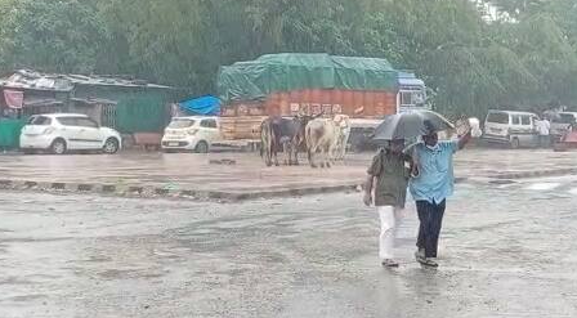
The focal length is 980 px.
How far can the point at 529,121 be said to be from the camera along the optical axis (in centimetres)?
4725

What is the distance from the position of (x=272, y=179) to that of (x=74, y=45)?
2305 cm

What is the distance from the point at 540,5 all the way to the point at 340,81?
25.8 m

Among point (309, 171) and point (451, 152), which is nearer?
point (451, 152)

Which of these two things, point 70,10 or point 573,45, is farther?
point 573,45

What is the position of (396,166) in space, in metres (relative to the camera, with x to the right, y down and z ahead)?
(1.14, 0.08, 10.29)

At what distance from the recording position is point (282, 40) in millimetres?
41098

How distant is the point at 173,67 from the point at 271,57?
21.5 feet

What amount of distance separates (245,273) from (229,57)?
3321cm

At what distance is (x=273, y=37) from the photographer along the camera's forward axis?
133ft

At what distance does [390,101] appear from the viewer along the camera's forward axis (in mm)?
39083

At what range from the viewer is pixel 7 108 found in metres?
36.3

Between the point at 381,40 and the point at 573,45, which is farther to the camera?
the point at 573,45

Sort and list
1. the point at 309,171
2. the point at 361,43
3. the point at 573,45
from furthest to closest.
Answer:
the point at 573,45
the point at 361,43
the point at 309,171

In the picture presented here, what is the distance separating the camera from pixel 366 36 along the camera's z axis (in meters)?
44.1

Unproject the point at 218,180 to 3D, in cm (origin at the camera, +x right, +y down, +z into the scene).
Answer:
(-149, 47, 2086)

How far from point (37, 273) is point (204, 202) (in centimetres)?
777

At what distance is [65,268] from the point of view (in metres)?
9.97

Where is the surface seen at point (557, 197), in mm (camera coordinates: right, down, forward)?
(5254, 755, 18955)

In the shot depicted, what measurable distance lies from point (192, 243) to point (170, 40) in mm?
28757

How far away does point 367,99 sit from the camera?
38336 millimetres

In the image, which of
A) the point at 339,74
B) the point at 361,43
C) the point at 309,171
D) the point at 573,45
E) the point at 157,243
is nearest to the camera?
the point at 157,243

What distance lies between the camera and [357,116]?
3825 cm
